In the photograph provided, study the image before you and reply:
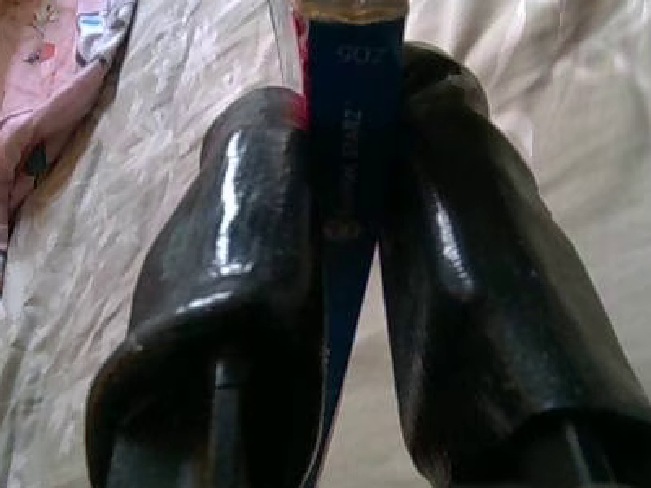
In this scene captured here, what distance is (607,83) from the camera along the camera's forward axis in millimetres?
294

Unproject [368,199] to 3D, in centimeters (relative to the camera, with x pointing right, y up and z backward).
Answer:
(0.5, 0.6, -8.3)

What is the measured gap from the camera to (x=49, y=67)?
98.9cm

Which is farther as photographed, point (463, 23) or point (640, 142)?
point (463, 23)

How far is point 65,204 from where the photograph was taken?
0.782 m

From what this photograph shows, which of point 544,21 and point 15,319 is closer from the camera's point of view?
point 544,21

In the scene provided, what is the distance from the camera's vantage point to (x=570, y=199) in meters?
0.288

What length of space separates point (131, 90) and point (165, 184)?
21.4cm

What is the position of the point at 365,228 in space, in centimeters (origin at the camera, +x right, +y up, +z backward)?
(0.5, 0.2, -8.7)

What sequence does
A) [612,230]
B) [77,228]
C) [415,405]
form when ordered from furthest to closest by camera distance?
1. [77,228]
2. [612,230]
3. [415,405]

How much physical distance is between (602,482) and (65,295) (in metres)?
0.692

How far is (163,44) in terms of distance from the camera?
0.747 meters

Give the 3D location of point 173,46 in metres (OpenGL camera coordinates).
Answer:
(-0.175, 0.226, -0.727)

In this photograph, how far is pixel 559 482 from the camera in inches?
2.72

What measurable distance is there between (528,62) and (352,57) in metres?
0.291

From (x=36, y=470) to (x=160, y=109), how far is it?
36.9cm

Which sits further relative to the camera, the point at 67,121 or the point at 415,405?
the point at 67,121

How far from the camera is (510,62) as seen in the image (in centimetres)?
34.1

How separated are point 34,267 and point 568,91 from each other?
0.668 m

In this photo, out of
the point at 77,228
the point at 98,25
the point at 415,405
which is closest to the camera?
the point at 415,405

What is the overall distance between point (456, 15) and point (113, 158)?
0.476 metres

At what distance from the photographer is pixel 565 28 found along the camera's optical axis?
12.62 inches

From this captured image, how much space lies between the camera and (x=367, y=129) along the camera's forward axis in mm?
76
